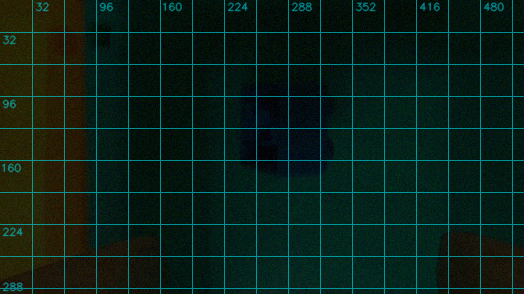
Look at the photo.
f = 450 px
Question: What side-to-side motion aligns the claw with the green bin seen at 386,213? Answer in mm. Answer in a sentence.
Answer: The side-to-side move that centers the gripper on the green bin seen at 386,213 is 35mm to the right.

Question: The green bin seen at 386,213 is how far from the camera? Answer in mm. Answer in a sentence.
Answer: The depth of the green bin seen at 386,213 is 178mm.

